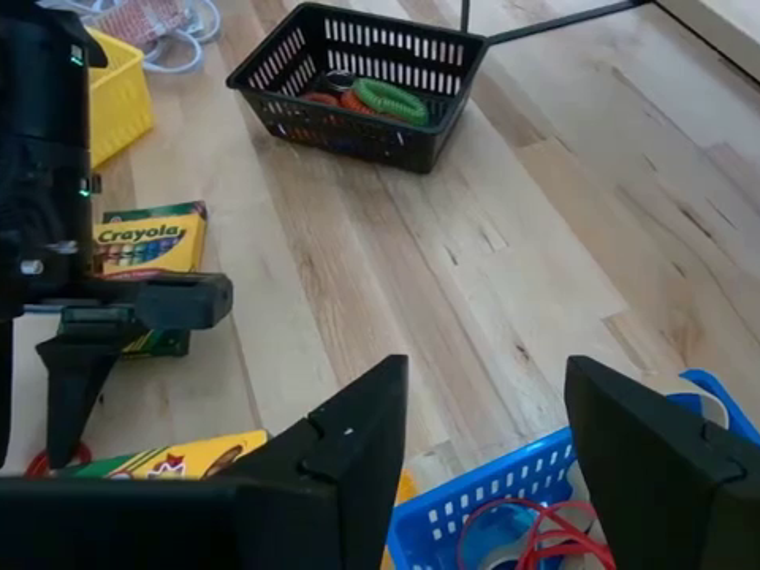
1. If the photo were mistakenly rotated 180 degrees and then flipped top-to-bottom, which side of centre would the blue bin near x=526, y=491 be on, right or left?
left
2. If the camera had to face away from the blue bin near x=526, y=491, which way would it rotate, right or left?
left
